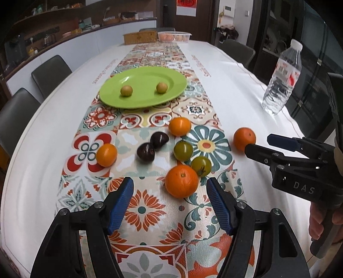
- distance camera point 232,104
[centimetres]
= 28.2
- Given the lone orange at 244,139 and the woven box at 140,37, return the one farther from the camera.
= woven box
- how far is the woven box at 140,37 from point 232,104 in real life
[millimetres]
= 910
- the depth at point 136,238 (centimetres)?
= 12.4
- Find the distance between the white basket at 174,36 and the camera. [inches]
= 27.9
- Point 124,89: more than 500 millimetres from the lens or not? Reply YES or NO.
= NO
